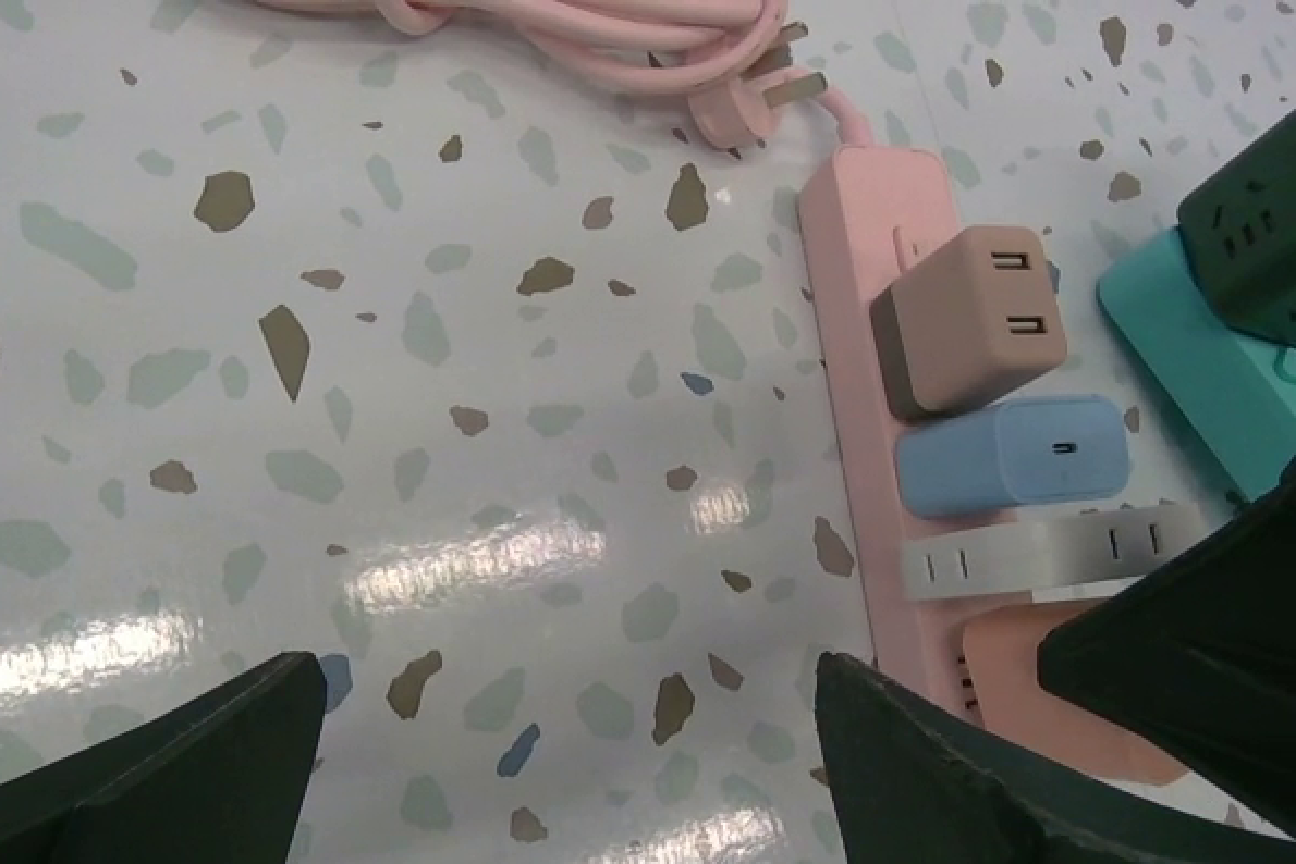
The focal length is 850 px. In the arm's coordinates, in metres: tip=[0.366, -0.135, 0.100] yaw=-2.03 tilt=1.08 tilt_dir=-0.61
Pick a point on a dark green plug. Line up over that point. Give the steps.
Dark green plug: at (1240, 216)
Going straight down, the gripper lands at: (490, 686)
Error right in the picture: about 0.238 m
Error up in the picture: about 0.157 m
Picture right, in the arm's axes = (cos(yaw), sin(yaw)) = (cos(-2.03), sin(-2.03)) = (-0.443, -0.896)
Picture up, in the arm's axes = (-sin(yaw), cos(yaw)) = (0.896, -0.443)
Move = error right * picture right + error up * picture up = 0.238 * (-0.443, -0.896) + 0.157 * (0.896, -0.443) = (0.035, -0.283) m
Goal = tip + move = (0.366, -0.135) + (0.035, -0.283) = (0.401, -0.418) m
Distance to move = sqrt(0.035^2 + (-0.283)^2) = 0.285 m
Lined up to begin with (within 0.02 m)? 0.285 >= 0.02, so no
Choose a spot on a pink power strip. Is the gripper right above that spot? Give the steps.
Pink power strip: at (876, 207)
Going straight down, the gripper lands at: (490, 686)
Error right in the picture: about 0.113 m
Error up in the picture: about 0.151 m
Picture right, in the arm's axes = (cos(yaw), sin(yaw)) = (cos(-2.03), sin(-2.03)) = (-0.443, -0.896)
Picture up, in the arm's axes = (-sin(yaw), cos(yaw)) = (0.896, -0.443)
Move = error right * picture right + error up * picture up = 0.113 * (-0.443, -0.896) + 0.151 * (0.896, -0.443) = (0.085, -0.168) m
Goal = tip + move = (0.366, -0.135) + (0.085, -0.168) = (0.451, -0.303) m
Distance to move = sqrt(0.085^2 + (-0.168)^2) = 0.188 m
Lined up (within 0.02 m)? 0.188 >= 0.02, so no
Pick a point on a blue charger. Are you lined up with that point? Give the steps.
Blue charger: at (1050, 447)
Going straight down, the gripper lands at: (490, 686)
Error right in the picture: about 0.130 m
Error up in the picture: about 0.060 m
Picture right, in the arm's axes = (cos(yaw), sin(yaw)) = (cos(-2.03), sin(-2.03)) = (-0.443, -0.896)
Picture up, in the arm's axes = (-sin(yaw), cos(yaw)) = (0.896, -0.443)
Move = error right * picture right + error up * picture up = 0.130 * (-0.443, -0.896) + 0.060 * (0.896, -0.443) = (-0.004, -0.143) m
Goal = tip + move = (0.366, -0.135) + (-0.004, -0.143) = (0.362, -0.278) m
Distance to move = sqrt((-0.004)^2 + (-0.143)^2) = 0.143 m
Lined up (within 0.02 m)? 0.143 >= 0.02, so no
